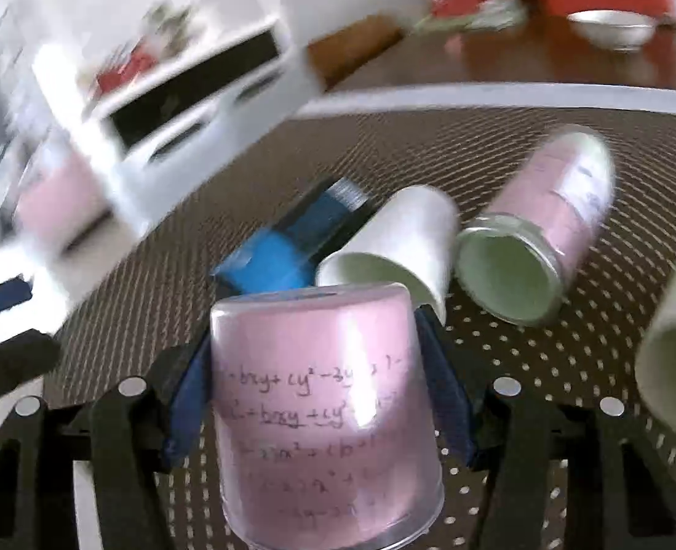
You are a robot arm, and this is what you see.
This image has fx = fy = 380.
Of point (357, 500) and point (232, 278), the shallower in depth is point (357, 500).
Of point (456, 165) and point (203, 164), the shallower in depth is point (456, 165).
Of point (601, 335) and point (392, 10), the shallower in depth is point (601, 335).
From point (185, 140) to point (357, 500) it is 132.4 centimetres.
